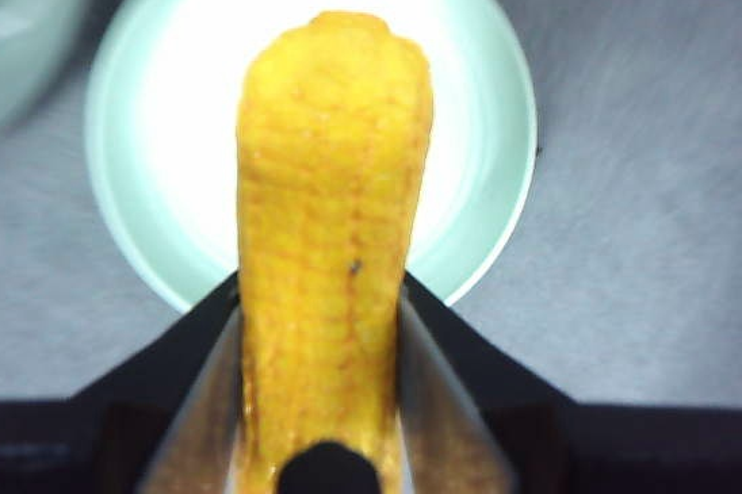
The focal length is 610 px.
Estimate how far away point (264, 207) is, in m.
0.101
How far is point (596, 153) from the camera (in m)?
0.300
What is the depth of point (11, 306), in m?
0.324
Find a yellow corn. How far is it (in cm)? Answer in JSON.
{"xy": [333, 125], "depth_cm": 9.5}
